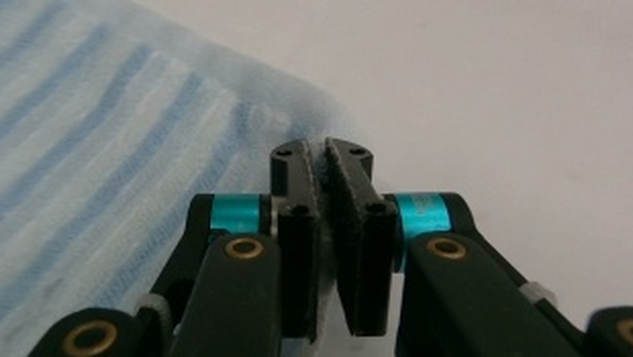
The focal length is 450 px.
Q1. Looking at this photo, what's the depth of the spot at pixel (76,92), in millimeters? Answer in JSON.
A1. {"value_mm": 106}

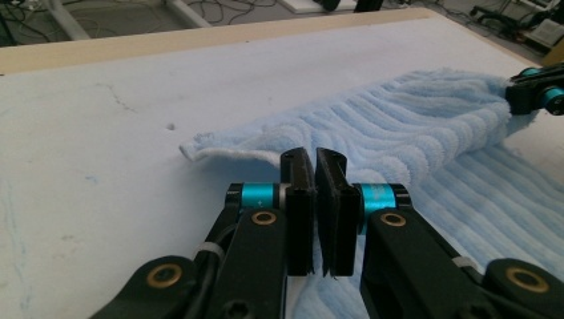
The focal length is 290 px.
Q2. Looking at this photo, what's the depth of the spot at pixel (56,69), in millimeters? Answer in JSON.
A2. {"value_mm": 213}

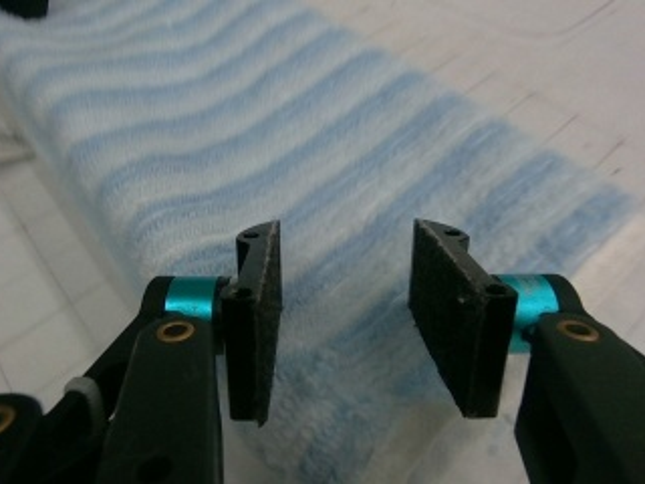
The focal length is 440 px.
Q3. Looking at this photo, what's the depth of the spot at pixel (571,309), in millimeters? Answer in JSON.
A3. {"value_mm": 79}

